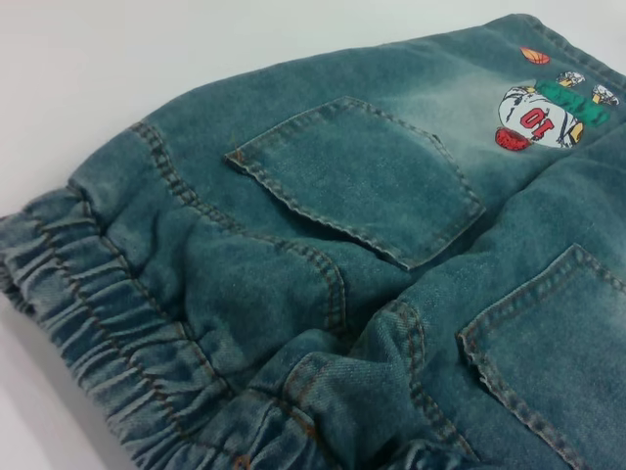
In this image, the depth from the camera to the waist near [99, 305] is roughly 23 cm.
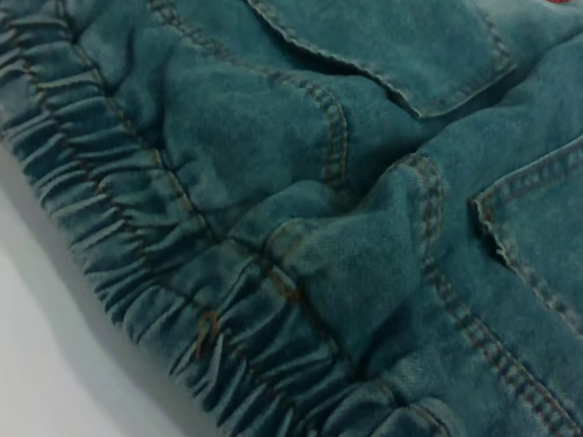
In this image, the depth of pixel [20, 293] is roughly 21 cm.
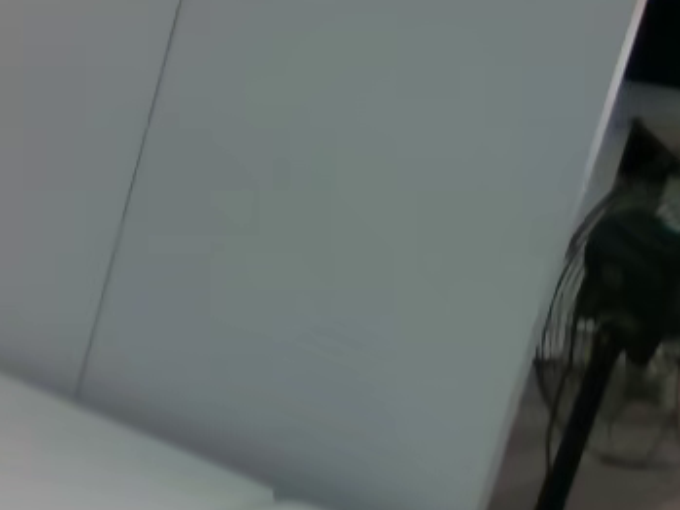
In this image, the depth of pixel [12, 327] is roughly 108 cm.
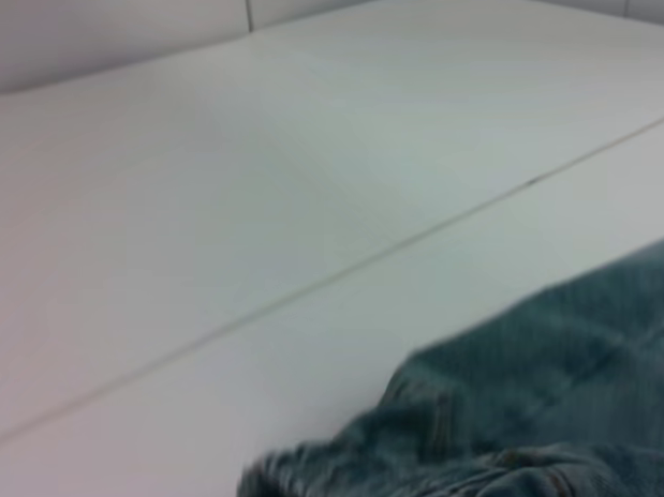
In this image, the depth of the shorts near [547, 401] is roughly 33 cm.
